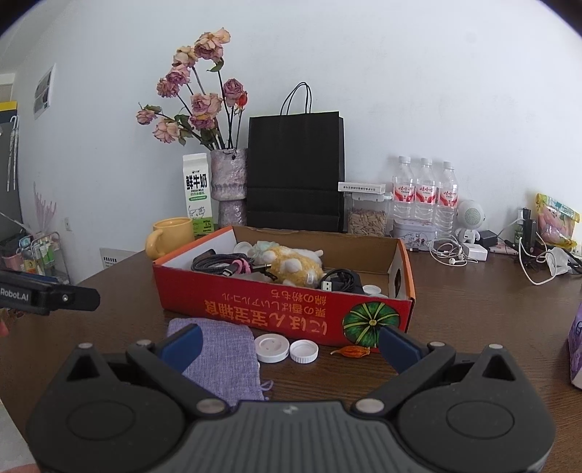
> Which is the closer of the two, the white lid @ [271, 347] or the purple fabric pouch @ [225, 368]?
purple fabric pouch
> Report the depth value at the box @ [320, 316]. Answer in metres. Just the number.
0.277
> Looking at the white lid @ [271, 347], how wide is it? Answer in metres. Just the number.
0.036
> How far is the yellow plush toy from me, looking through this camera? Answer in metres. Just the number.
0.352
